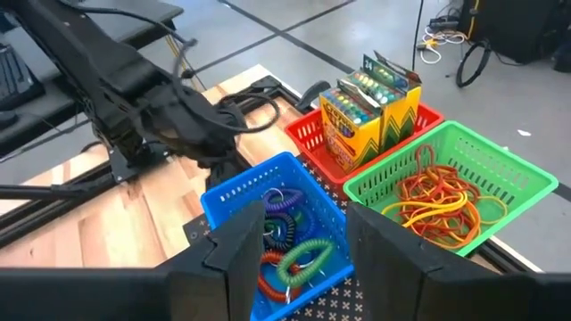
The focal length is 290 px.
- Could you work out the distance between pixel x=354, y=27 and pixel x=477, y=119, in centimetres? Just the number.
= 154.5
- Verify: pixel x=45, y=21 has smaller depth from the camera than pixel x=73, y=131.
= Yes.
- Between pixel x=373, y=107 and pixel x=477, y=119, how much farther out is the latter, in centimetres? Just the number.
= 137.9
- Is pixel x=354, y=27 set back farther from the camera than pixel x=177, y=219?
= Yes.
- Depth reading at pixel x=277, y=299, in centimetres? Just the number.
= 27.3
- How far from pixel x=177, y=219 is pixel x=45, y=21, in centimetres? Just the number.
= 35.4
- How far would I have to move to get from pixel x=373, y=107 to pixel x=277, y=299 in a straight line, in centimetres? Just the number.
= 20.7
